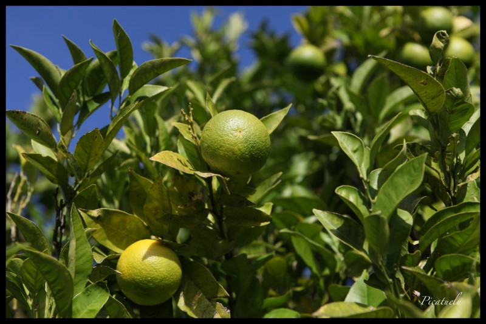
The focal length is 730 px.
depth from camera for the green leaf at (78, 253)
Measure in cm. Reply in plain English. In camera coordinates, the green leaf at (78, 253) has a depth of 70.5 cm.
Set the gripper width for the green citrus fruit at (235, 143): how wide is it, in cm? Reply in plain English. A grasp on the green citrus fruit at (235, 143) requires a jaw opening of about 7.1 cm.
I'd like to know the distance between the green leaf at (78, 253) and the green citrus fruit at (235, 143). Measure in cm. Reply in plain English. The distance separating the green leaf at (78, 253) and the green citrus fruit at (235, 143) is roughly 18.6 cm.
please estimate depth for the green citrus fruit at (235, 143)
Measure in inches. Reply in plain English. Relative to the camera, the green citrus fruit at (235, 143) sits at a depth of 28.4 in.
